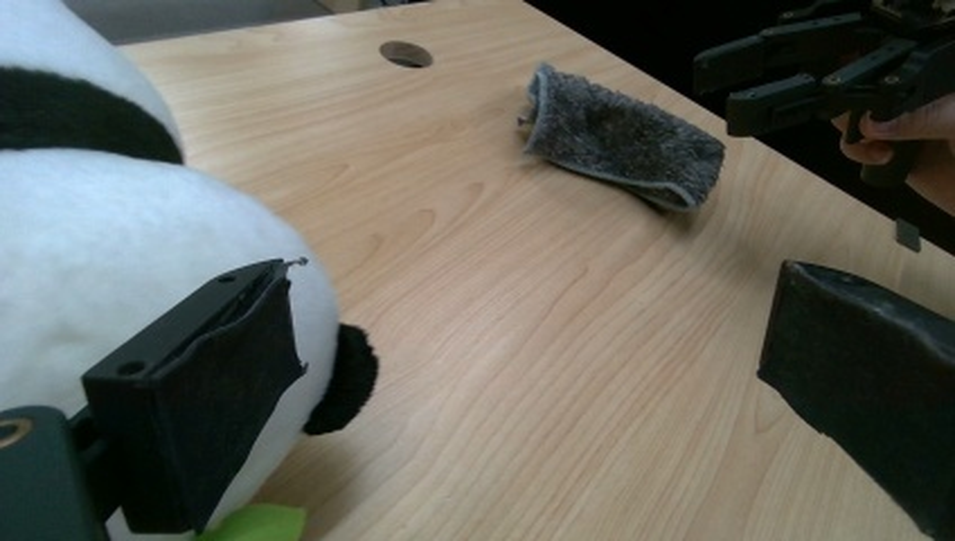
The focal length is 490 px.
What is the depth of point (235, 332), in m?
0.071
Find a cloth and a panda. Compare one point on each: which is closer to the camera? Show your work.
Cloth: at (625, 138), depth ≈ 36.5 cm
Panda: at (102, 260), depth ≈ 10.2 cm
Compare the depths: 10.2 < 36.5
Answer: panda
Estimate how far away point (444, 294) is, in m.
0.268
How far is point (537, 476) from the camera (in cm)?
21.3
